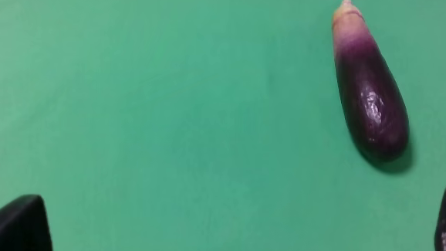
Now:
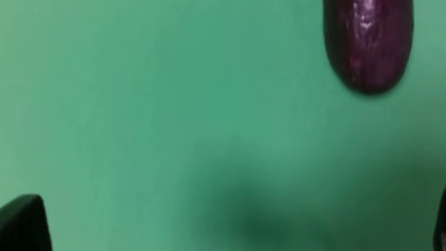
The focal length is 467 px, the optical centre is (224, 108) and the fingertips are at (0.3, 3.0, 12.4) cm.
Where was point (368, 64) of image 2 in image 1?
[379, 127]
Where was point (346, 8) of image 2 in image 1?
[356, 97]
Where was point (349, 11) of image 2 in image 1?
[358, 98]
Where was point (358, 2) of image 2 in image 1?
[363, 92]
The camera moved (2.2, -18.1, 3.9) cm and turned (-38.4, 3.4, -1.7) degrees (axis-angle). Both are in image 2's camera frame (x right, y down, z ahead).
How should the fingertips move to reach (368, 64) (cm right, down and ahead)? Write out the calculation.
Match in image 1: (379, 127)
Lens distortion: small
Without the rotation = (379, 127) rotated by (38.4, -3.4, 1.7) degrees = (384, -223)
Parallax in y = -223 - 64 = -287 px
Pixels from centre = -223 - 108 = -331 px
Depth = (focal length * move down - pixels from centre * move ahead) / parallax = (467 * (-18.1) - (-331) * 3.9) / (-287) = (-8452.7 - (-1290.9)) / (-287) = -7161.8 / (-287) = 25.0 cm
Right of the camera = (x - centre x) * depth / focal length = (368 - 224) * 25.0 / 467 = 7.7 cm
Down from the camera = (y - centre y) * depth / focal length = (64 - 108) * 25.0 / 467 = -2.4 cm
From the fingertips = (right, down, depth) - fingertips = (7.7, -2.4, 25.0) - (0.3, 3.0, 12.4) = (7.4, -5.4, 12.6) cm
Between the fingers? no
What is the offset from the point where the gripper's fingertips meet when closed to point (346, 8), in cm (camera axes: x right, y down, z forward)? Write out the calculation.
Match in image 1: (356, 97)
Lens distortion: small
Without the rotation = (356, 97) rotated by (38.4, -3.4, 1.7) degrees = (365, -271)
Parallax in y = -271 - 8 = -279 px
Pixels from centre = -271 - 108 = -379 px
Depth = (focal length * move down - pixels from centre * move ahead) / parallax = (467 * (-18.1) - (-379) * 3.9) / (-279) = (-8452.7 - (-1478.1)) / (-279) = -6974.6 / (-279) = 25.0 cm
Right of the camera = (x - centre x) * depth / focal length = (346 - 224) * 25.0 / 467 = 6.5 cm
Down from the camera = (y - centre y) * depth / focal length = (8 - 108) * 25.0 / 467 = -5.4 cm
From the fingertips = (right, down, depth) - fingertips = (6.5, -5.4, 25.0) - (0.3, 3.0, 12.4) = (6.2, -8.4, 12.6) cm
Between the fingers? no
